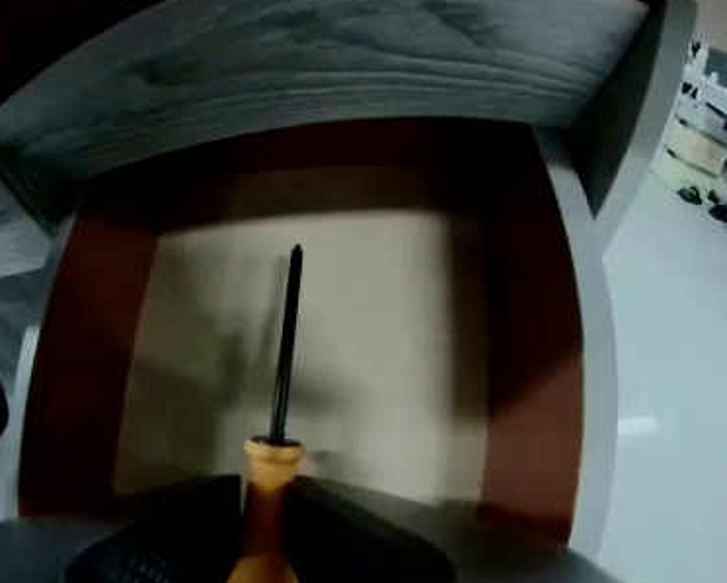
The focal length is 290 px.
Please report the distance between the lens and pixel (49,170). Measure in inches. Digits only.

2.9

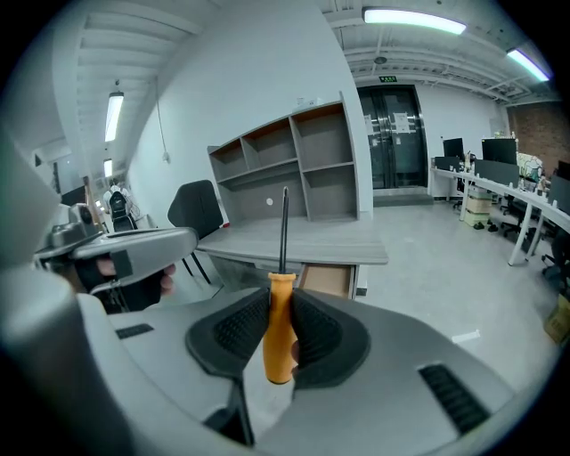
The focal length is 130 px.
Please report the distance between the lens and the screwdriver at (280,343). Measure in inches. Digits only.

3.8

